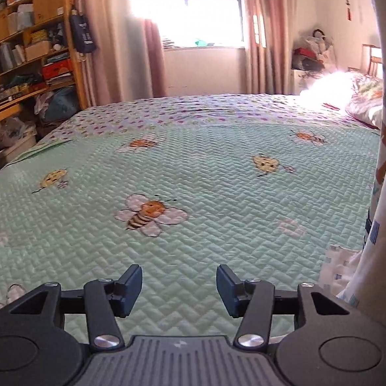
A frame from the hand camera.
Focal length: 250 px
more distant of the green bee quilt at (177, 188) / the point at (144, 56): point at (144, 56)
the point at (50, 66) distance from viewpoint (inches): 67.1
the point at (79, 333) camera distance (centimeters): 23.6
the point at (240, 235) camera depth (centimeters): 38.9
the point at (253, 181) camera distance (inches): 21.0
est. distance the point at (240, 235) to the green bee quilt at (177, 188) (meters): 0.193
